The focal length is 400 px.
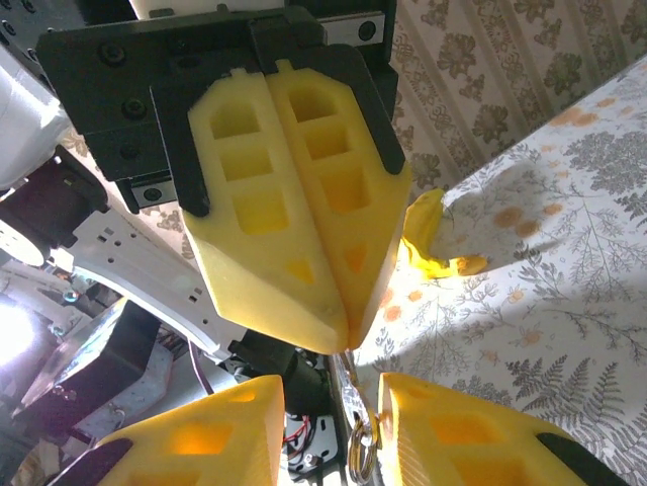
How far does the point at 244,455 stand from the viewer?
0.197 feet

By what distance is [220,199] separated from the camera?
0.080 metres

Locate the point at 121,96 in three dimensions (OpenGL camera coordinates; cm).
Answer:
(-5.5, 3.9, -10.5)

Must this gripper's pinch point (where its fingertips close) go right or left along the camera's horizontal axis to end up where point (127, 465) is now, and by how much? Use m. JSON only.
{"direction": "left", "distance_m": 0.031}

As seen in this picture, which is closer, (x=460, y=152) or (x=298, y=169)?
(x=298, y=169)

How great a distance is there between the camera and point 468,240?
1.790 feet

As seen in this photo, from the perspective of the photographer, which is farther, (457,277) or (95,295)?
(95,295)

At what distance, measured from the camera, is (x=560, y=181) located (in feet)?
1.696

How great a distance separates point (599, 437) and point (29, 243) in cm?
49.5

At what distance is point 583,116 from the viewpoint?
0.581m

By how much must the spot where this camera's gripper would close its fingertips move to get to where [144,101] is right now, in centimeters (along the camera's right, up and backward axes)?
(-5.2, 7.5, -1.5)

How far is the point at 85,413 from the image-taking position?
2.300 ft

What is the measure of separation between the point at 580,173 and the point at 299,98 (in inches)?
20.94

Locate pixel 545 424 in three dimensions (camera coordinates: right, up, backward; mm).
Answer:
(37, -31, -66)

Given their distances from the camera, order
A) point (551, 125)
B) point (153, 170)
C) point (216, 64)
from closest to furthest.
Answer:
point (216, 64) → point (153, 170) → point (551, 125)

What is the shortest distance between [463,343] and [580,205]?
0.223m

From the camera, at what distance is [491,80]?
2.185ft

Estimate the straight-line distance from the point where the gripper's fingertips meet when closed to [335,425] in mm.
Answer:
402

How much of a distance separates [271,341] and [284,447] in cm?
14.2

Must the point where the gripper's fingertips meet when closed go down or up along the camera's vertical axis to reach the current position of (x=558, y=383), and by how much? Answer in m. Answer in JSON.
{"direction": "down", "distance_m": 0.088}

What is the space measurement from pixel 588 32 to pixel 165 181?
2.562 ft

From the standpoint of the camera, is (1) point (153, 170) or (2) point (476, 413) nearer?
(2) point (476, 413)

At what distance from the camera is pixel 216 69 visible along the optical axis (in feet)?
0.310

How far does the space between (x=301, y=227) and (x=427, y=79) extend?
2.155 ft

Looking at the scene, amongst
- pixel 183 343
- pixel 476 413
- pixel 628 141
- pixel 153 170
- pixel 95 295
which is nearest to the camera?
pixel 476 413

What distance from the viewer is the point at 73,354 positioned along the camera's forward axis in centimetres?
73.3

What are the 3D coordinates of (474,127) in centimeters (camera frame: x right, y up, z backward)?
(26.4, 20.6, -70.0)
